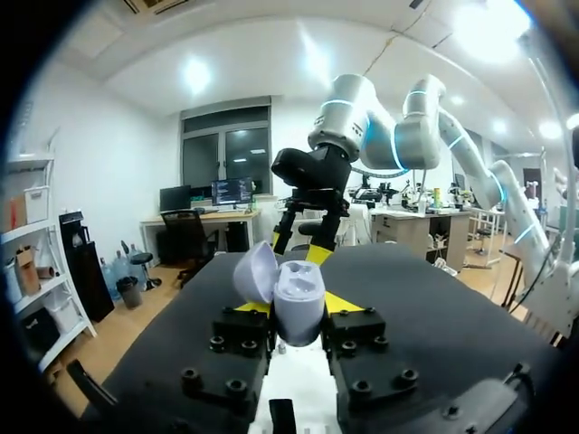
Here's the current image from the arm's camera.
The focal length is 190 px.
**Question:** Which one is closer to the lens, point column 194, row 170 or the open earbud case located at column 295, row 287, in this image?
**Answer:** The open earbud case located at column 295, row 287

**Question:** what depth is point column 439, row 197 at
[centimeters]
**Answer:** 150 centimeters

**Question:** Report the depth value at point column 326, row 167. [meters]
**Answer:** 0.26 meters

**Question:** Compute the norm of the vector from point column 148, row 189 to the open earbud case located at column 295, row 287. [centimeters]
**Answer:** 299 centimeters

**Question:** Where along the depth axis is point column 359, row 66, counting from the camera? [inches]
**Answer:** 66 inches

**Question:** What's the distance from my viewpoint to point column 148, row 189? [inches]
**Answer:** 83 inches

